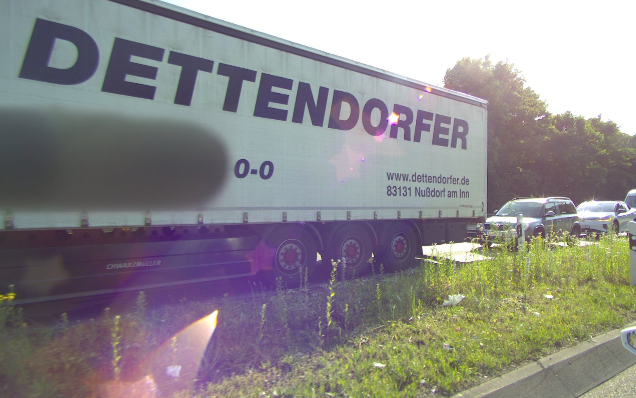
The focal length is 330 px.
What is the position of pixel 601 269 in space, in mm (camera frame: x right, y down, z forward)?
(5097, 1181, 5921)

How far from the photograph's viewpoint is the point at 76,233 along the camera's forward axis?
209 inches

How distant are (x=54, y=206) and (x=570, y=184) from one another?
5383cm

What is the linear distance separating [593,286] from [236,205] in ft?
18.2

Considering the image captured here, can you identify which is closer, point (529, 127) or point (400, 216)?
point (400, 216)

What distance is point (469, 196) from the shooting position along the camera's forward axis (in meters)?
8.19

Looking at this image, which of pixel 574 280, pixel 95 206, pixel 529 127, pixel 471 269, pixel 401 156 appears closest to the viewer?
pixel 95 206

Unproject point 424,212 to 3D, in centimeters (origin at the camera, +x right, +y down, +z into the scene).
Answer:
(232, 23, 724)

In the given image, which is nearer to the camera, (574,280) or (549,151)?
(574,280)

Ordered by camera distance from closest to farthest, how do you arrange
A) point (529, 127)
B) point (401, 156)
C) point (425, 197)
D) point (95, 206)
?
point (95, 206), point (401, 156), point (425, 197), point (529, 127)

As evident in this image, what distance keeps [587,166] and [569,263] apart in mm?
45342

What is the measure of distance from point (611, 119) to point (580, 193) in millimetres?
11253

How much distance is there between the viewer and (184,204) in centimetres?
450

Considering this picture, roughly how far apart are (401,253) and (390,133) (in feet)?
8.01

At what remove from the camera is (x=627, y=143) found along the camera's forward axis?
53.8 m

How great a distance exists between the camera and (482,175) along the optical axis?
8.48m

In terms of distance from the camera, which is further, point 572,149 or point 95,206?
point 572,149

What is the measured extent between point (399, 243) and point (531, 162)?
41.8 m

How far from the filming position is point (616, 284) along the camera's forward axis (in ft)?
16.7

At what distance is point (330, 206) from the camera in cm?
592

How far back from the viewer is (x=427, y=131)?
7250mm

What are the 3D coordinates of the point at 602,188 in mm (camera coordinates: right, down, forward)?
(49695, -2091, 57430)

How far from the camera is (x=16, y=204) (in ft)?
11.6
